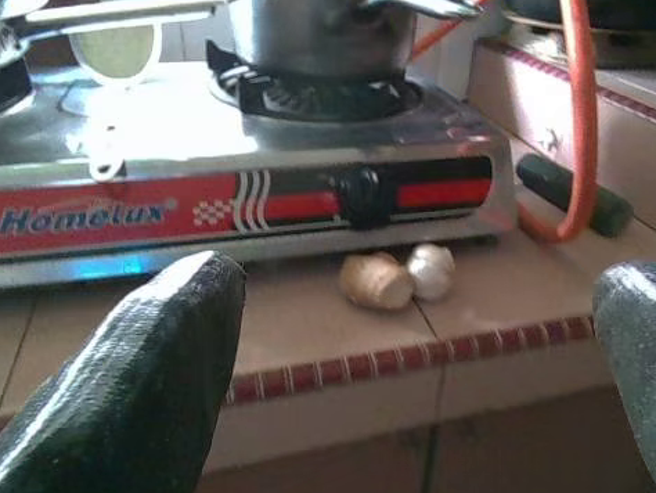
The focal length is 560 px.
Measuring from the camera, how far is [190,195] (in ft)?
1.379

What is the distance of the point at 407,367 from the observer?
387 millimetres

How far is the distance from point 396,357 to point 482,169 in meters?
0.185

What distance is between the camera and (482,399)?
42.6 cm

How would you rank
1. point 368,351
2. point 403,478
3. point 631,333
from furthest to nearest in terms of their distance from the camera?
point 403,478 → point 368,351 → point 631,333

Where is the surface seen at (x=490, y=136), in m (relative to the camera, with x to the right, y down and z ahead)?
(0.143, -0.096, 0.479)

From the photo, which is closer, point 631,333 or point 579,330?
point 631,333

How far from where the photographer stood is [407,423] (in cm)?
42.1

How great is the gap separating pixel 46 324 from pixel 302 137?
236 mm

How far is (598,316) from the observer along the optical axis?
0.097 meters

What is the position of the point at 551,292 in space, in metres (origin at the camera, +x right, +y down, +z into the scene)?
(0.181, 0.038, 0.440)

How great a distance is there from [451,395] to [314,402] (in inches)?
4.25

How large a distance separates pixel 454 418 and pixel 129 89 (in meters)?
0.455

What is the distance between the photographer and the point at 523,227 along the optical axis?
52.3 cm

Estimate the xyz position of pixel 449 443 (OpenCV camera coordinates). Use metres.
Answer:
(0.102, 0.165, 0.460)

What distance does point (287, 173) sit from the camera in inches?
17.15

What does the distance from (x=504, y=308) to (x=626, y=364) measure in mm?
350

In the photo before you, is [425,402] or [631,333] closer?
[631,333]

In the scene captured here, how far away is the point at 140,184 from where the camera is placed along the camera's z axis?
0.412 meters

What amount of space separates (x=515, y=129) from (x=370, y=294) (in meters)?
0.455

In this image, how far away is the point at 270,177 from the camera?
1.421 feet

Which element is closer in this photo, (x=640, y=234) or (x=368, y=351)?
(x=368, y=351)

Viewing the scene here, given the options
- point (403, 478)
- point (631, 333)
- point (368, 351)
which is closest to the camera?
point (631, 333)
